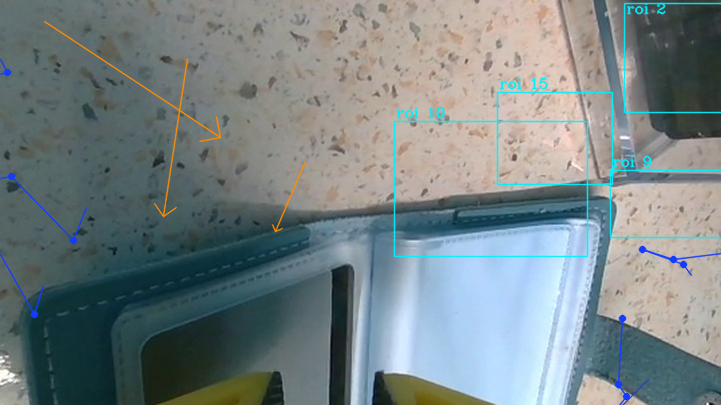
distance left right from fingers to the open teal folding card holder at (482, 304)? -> 41 mm right
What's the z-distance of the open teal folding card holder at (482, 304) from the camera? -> 138 mm
